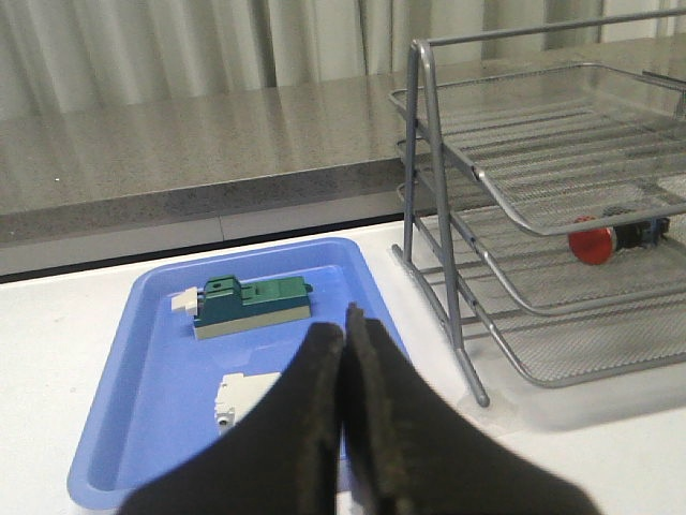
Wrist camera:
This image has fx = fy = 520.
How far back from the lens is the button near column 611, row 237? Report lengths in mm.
526mm.
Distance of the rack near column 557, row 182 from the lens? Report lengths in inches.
18in.
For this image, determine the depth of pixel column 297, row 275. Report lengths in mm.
647mm.
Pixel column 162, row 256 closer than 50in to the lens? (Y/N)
Y.
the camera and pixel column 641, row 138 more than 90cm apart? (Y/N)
N.
